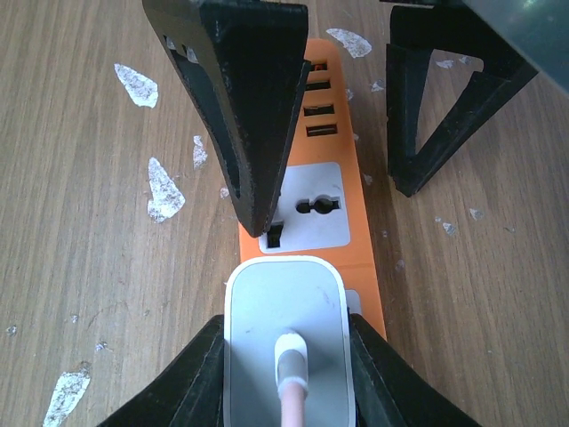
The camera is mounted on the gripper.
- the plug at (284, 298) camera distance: 3.1 in
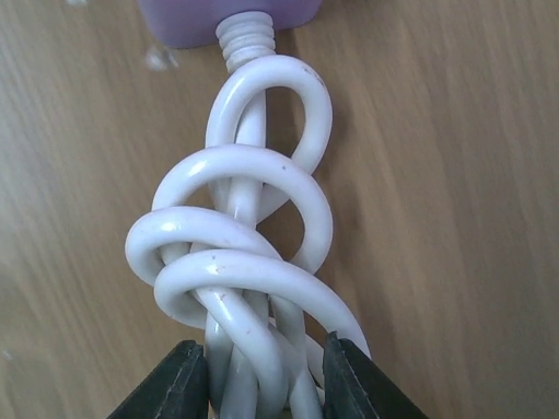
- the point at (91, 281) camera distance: 4.5 in
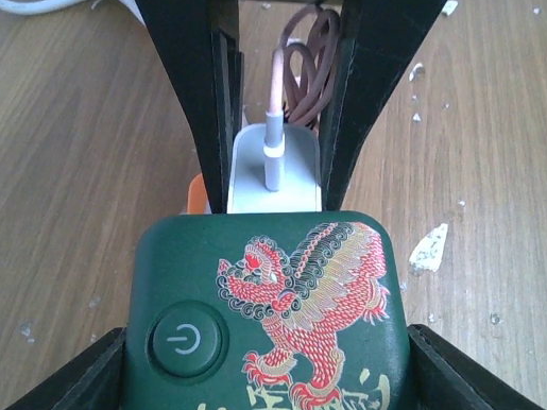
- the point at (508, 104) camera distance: 9.3 in
